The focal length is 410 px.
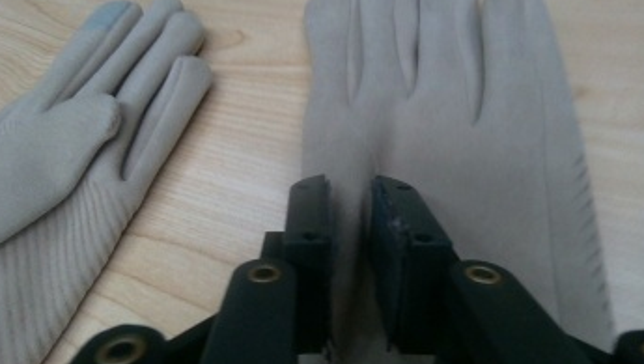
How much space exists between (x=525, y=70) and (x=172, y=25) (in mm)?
135

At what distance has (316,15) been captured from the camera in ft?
0.560

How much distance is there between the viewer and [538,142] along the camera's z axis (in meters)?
0.110

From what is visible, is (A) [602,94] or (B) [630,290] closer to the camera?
(B) [630,290]

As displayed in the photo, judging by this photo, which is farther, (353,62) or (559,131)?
(353,62)

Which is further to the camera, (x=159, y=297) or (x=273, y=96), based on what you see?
(x=273, y=96)

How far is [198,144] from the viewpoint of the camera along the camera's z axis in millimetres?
152

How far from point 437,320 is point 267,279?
33 millimetres

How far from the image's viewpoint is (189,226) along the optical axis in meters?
0.134

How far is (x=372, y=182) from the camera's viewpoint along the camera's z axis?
10.2cm

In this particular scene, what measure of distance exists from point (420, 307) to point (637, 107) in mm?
117

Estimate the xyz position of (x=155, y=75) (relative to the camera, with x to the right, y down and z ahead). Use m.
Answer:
(-0.063, -0.040, 0.153)

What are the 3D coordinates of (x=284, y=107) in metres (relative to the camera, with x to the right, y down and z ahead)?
(-0.014, -0.029, 0.156)

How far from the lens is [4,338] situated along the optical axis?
4.42 inches

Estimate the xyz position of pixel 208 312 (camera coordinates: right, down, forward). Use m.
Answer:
(-0.034, 0.039, 0.119)

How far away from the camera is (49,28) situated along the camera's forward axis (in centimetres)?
20.2

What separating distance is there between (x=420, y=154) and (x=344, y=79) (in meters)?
0.045

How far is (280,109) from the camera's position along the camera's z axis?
0.156 metres

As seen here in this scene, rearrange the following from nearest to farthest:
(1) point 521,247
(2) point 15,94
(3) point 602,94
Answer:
(1) point 521,247, (3) point 602,94, (2) point 15,94

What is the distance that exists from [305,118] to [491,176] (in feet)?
0.205

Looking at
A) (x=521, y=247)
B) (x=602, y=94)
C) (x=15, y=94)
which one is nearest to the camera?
(x=521, y=247)

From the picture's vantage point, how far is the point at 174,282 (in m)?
0.125

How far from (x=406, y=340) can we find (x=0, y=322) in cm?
11.6
